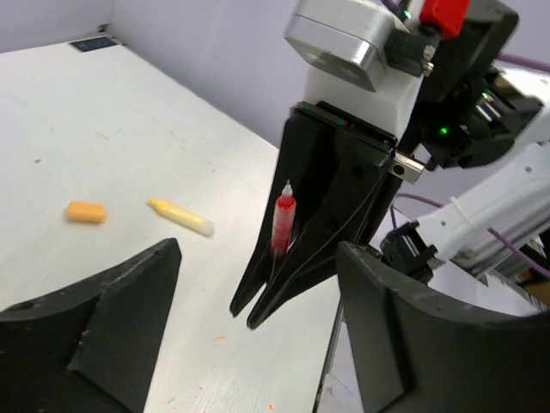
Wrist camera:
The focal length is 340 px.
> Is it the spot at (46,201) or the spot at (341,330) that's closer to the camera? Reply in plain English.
The closer one is the spot at (46,201).
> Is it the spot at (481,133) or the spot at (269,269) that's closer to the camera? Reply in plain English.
The closer one is the spot at (269,269).
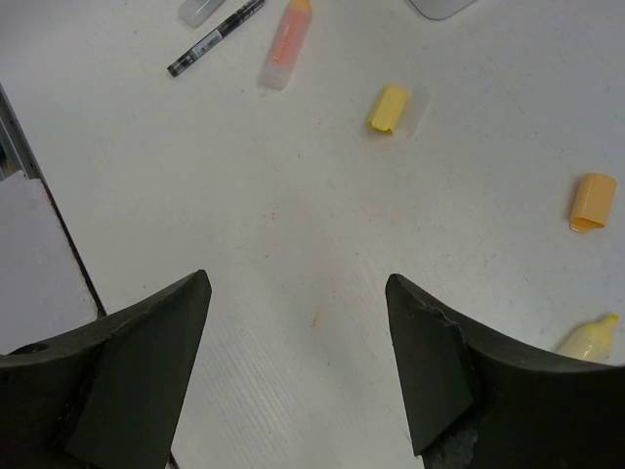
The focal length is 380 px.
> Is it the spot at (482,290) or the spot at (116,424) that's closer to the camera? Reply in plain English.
The closer one is the spot at (116,424).
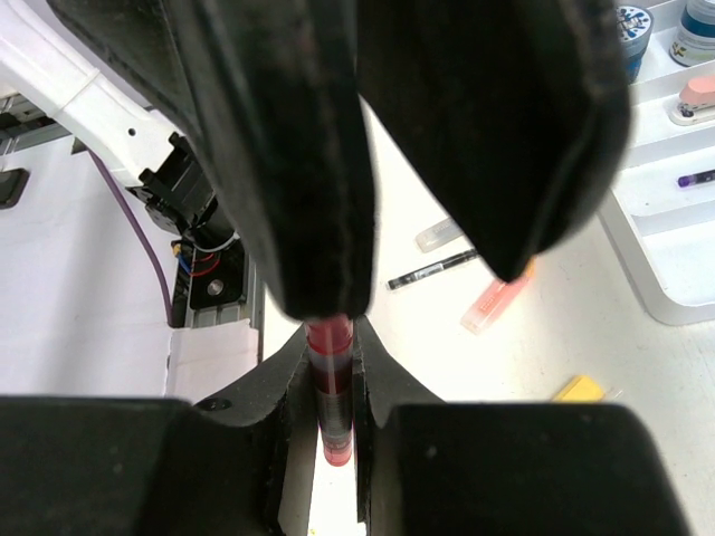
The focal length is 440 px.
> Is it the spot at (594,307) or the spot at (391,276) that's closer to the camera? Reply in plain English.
The closer one is the spot at (594,307).
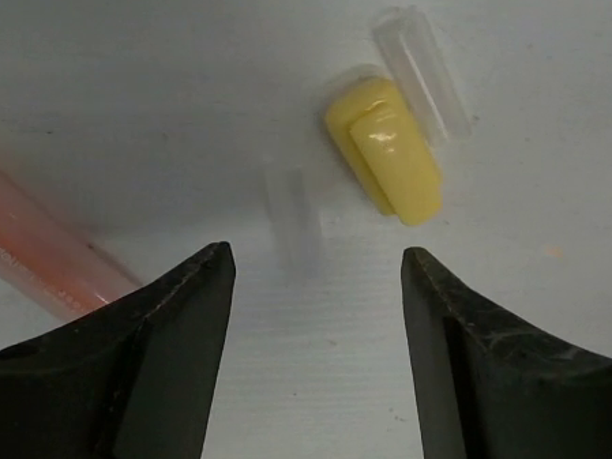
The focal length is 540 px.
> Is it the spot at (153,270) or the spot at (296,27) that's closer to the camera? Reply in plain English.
The closer one is the spot at (296,27).
